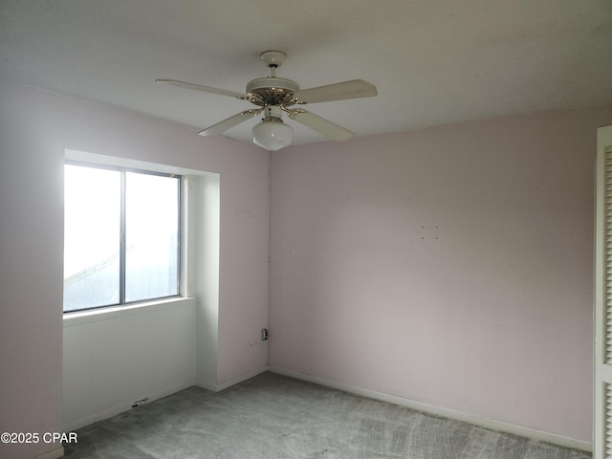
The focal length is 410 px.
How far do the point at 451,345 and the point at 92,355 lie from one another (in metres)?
2.76

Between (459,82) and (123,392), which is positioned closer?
(459,82)

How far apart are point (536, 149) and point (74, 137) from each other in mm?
3168

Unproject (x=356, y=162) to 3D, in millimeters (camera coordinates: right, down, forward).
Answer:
(456, -612, 3744)

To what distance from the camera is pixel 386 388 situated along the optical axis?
3562 mm

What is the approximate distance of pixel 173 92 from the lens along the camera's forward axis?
2.55m

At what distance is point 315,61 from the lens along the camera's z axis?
2.08 meters

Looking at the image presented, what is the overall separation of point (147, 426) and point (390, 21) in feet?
10.1

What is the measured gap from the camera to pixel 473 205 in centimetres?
317

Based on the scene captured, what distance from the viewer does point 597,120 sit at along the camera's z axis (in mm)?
2736

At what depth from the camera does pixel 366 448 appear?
9.11ft

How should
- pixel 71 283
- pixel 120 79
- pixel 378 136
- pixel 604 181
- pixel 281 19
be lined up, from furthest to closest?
pixel 378 136 → pixel 71 283 → pixel 120 79 → pixel 604 181 → pixel 281 19

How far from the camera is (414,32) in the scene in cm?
177

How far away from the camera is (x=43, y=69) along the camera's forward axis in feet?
7.23

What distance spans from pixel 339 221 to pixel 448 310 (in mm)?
1231

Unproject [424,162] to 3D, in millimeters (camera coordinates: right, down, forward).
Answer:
(972, -555, 3395)

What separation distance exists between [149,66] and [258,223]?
2.19 meters

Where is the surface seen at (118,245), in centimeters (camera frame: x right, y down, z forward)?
(-153, 13, 336)

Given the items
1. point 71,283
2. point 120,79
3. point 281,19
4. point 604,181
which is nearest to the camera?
point 281,19

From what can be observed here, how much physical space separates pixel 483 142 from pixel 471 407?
2029 mm

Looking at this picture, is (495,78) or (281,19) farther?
(495,78)

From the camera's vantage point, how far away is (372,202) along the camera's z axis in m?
3.66
